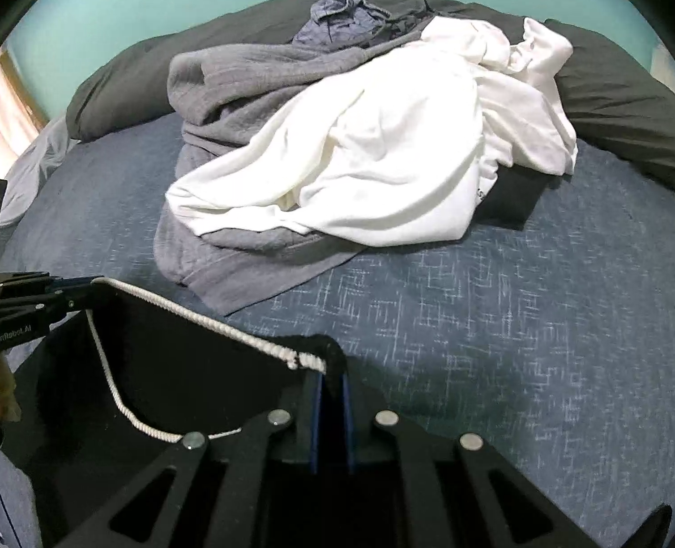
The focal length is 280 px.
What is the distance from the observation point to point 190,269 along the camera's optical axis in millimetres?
181

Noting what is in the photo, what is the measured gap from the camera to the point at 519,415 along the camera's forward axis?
126 mm

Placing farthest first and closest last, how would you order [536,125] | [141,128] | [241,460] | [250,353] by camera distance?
[141,128] → [536,125] → [250,353] → [241,460]

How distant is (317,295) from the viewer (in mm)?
179

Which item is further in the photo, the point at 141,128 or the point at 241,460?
the point at 141,128

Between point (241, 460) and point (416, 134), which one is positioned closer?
point (241, 460)

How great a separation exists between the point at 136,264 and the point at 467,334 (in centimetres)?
27.4

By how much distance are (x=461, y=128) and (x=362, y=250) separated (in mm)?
133

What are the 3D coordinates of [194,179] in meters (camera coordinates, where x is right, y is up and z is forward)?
(-0.121, 0.083, 0.203)

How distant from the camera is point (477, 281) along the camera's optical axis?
0.589 feet

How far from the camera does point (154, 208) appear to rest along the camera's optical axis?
244 mm

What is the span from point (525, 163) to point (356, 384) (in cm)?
28.2

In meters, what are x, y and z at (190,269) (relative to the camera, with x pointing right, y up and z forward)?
(-0.107, 0.005, 0.181)

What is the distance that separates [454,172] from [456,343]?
125 mm

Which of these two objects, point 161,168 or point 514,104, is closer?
point 514,104

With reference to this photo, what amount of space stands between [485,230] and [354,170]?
4.65 inches

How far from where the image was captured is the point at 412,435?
69 mm

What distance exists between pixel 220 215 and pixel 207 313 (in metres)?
0.071

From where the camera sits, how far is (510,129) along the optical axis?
0.211 metres

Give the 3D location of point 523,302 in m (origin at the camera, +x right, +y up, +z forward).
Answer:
(0.136, -0.018, 0.168)

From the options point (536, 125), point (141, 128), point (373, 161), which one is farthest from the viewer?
point (141, 128)

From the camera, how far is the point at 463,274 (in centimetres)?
18.3

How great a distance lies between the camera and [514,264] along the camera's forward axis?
0.186 meters
